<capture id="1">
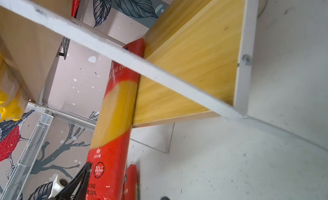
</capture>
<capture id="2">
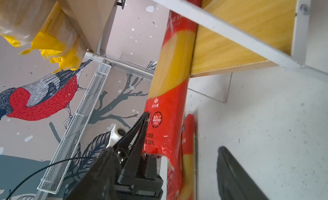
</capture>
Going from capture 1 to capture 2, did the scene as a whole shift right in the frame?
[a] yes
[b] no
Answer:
a
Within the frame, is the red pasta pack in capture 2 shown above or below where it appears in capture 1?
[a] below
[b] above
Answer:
b
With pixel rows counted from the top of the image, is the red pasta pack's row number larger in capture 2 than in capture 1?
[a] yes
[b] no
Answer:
b
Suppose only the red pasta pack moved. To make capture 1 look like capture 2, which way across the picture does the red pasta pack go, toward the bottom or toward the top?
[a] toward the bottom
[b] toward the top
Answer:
b
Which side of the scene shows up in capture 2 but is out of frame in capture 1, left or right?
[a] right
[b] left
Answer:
b
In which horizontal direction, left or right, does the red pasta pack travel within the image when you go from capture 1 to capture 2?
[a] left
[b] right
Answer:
b
